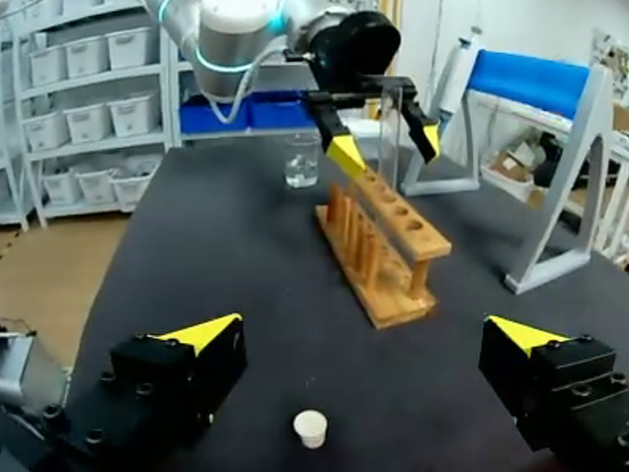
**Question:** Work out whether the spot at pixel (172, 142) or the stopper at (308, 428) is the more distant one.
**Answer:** spot at pixel (172, 142)

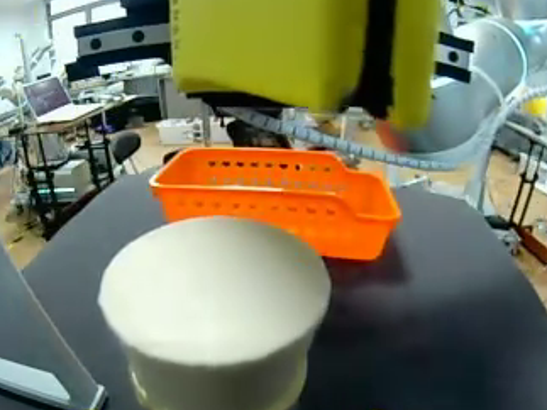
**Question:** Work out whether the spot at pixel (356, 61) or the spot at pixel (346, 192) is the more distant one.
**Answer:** spot at pixel (346, 192)

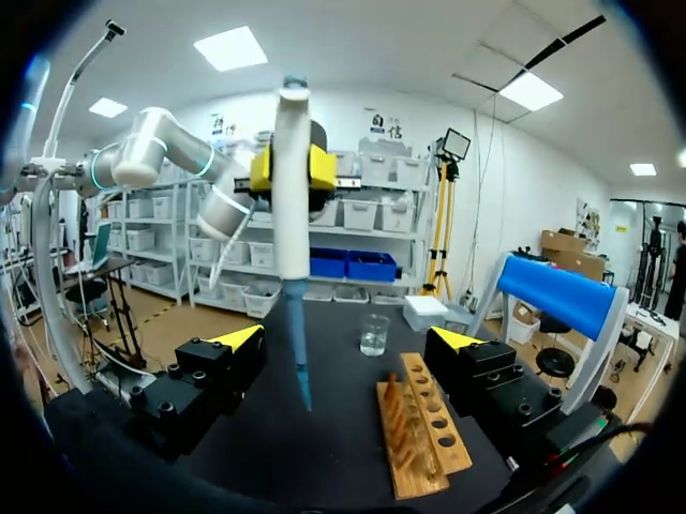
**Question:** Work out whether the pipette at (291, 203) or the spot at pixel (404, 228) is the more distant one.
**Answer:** spot at pixel (404, 228)

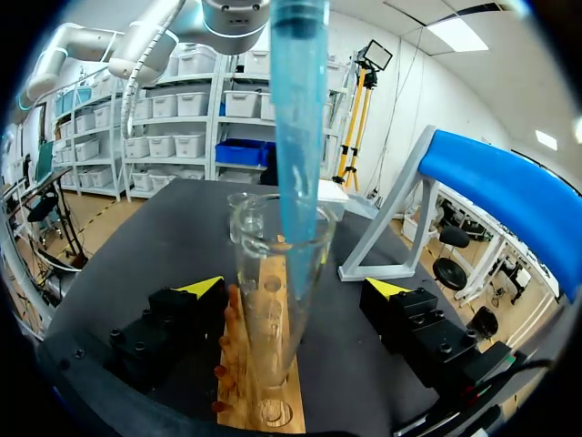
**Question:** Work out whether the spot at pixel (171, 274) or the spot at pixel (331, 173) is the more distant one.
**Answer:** spot at pixel (331, 173)

